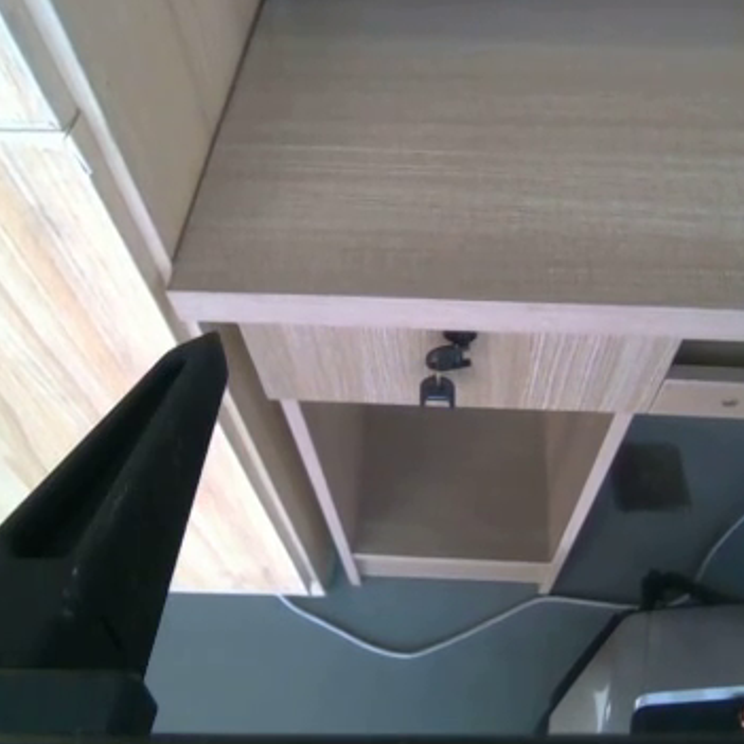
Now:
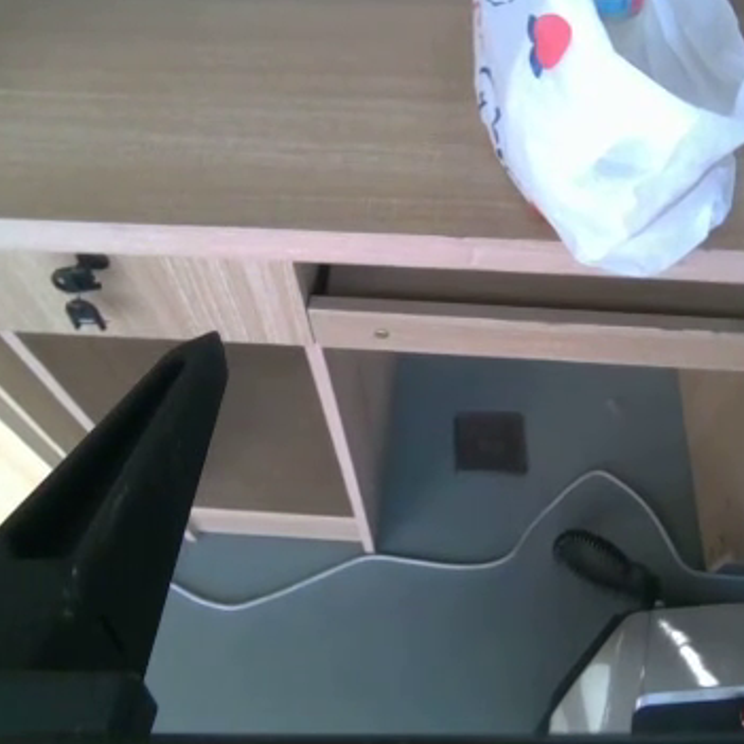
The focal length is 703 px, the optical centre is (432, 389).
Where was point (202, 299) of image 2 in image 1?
[554, 370]
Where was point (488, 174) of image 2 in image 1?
out of view
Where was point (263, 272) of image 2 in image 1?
[645, 346]
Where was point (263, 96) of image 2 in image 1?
[626, 153]
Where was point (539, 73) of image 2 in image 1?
out of view
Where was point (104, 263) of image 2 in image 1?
[469, 339]
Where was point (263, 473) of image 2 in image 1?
[440, 516]
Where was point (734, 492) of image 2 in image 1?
out of view
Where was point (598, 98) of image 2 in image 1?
out of view
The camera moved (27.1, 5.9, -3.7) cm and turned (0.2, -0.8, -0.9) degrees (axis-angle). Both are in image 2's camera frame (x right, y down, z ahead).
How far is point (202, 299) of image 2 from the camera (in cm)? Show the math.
Same point in image 1: (554, 370)
Lens distortion: small
Corrected for the turn = (554, 370) rotated by (-0.2, 0.8, 0.9) degrees = (564, 374)
Disparity in x = 564 − 202 = 362 px
Pixels from centre = 564 − 432 = 132 px
Depth = (focal length × move right − pixels from centre × move ahead) ÷ disparity = (703 × 27.1 − 132 × (-3.7)) ÷ 362 = (19051.3 − (-488.4)) ÷ 362 = 19539.7 ÷ 362 = 54.0 cm
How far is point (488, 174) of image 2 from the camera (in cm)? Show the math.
Same point in image 1: out of view, so can't triangulate
Estimated depth ≈ 47.5 cm
